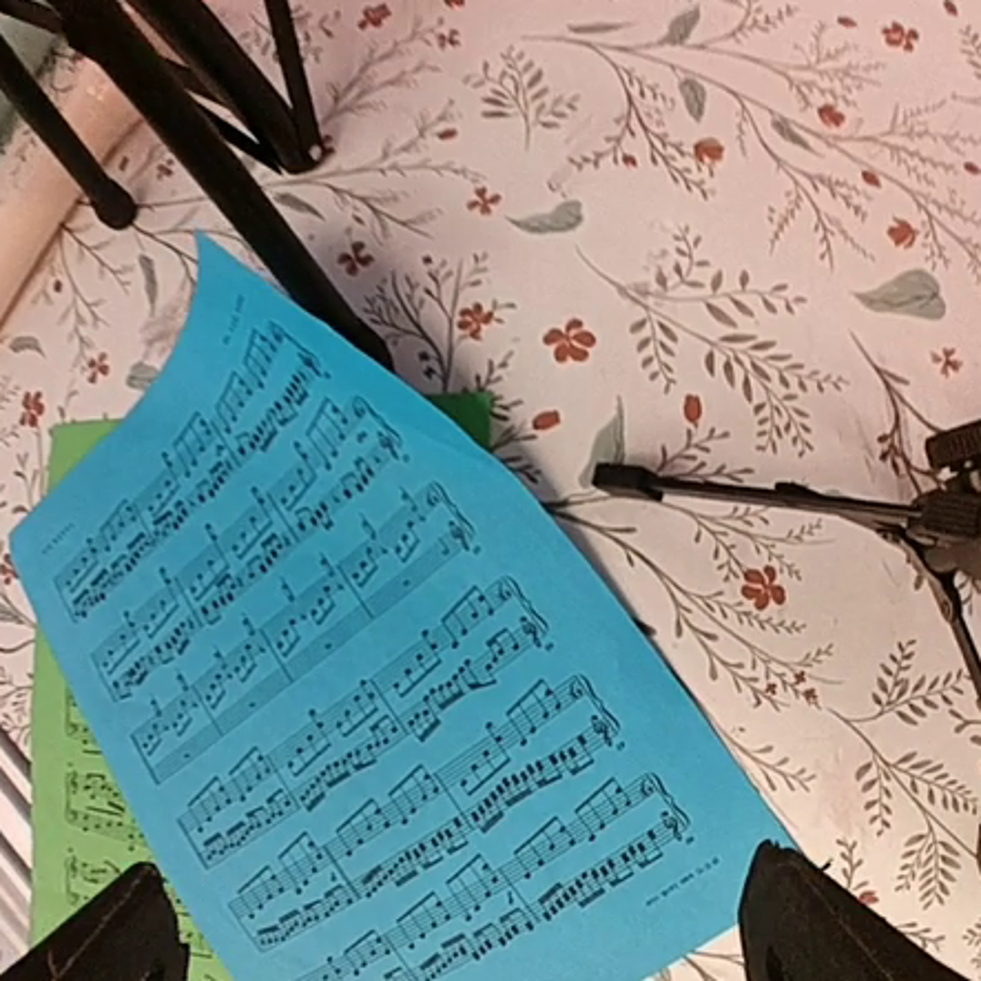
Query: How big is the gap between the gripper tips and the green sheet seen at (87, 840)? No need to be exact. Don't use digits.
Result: Twenty-seven centimetres.
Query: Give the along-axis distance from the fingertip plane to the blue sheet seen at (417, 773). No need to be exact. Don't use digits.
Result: Thirteen centimetres.
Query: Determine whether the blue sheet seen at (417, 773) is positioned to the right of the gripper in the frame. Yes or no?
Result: No.
